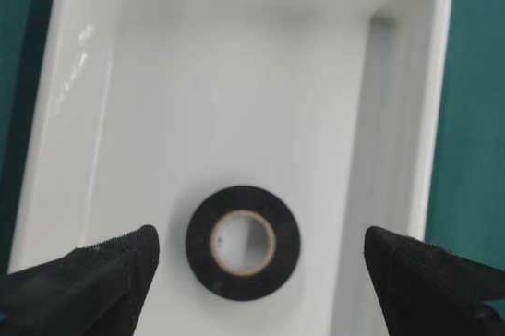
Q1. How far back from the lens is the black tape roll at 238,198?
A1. 13.4 inches.

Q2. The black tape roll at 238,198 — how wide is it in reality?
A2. 2.6 inches.

